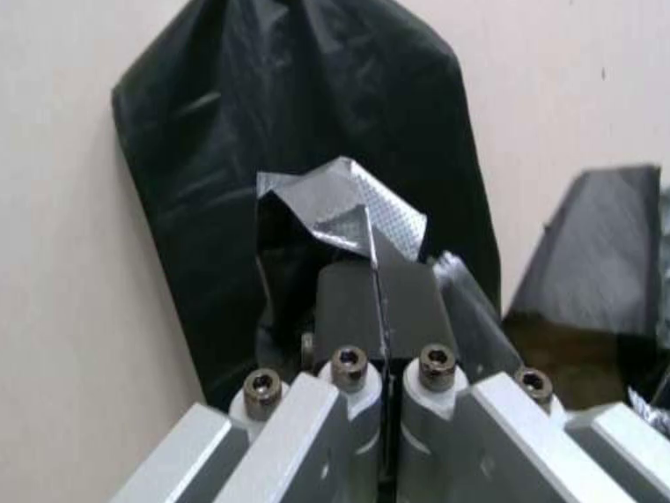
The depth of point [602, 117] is 58.5 cm.
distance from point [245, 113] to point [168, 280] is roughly 11.6 cm
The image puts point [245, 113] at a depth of 34.4 cm.
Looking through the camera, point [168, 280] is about 33.3 cm away.
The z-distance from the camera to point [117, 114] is 32.4 cm.
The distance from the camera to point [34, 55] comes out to 32.3 cm.
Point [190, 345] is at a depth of 33.8 cm.
